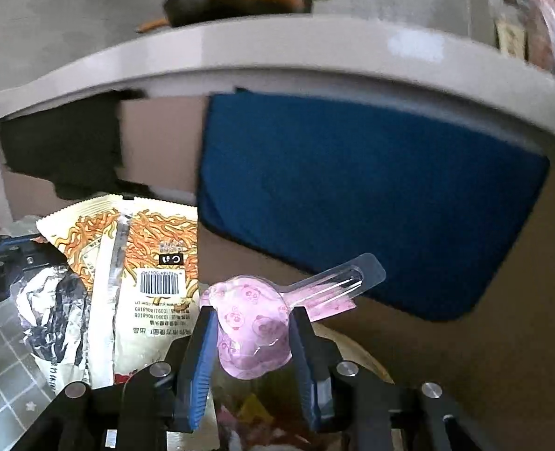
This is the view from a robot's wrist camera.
The distance from the camera to point column 176, row 129 exceeds that to the pink plastic blister pack @ column 254, row 324 by 21cm.
From the lens, the wrapper @ column 142, row 288 is about 14cm away.
distance from the pink plastic blister pack @ column 254, row 324 to the wrapper @ column 142, row 288 is roughly 6cm
Of point column 270, row 296 and point column 360, row 156, the one with the larger depth is point column 360, row 156.
